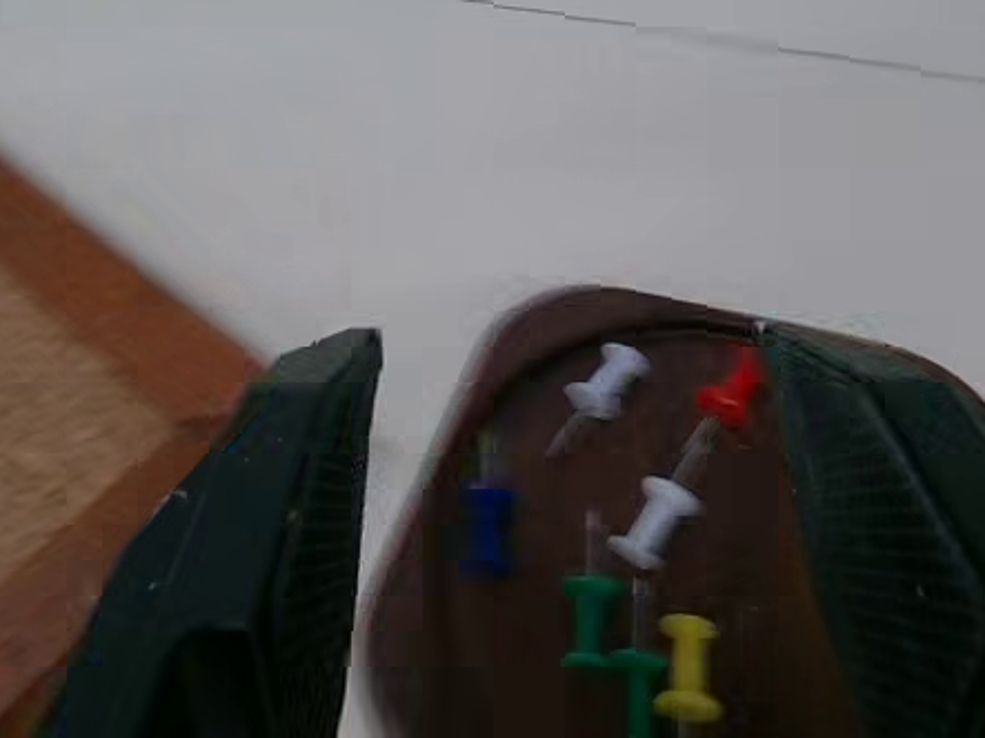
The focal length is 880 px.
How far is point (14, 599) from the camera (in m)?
0.14
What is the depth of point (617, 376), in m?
0.16
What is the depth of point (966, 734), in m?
0.06
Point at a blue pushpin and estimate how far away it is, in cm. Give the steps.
Location: (485, 496)
Endpoints: (486, 576), (491, 436)
Apparent span = sqrt((491 - 486)^2 + (576 - 436)^2) = 140 px
Actual span ≈ 2.4 cm
Depth = focal length * actual span / apparent span = 880 * 2.4 / 140 = 15.1 cm
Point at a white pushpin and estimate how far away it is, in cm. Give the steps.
Location: (599, 396)
Endpoints: (547, 451), (636, 352)
Apparent span = sqrt((636 - 547)^2 + (451 - 352)^2) = 133 px
Actual span ≈ 2.5 cm
Depth = focal length * actual span / apparent span = 880 * 2.5 / 133 = 16.5 cm
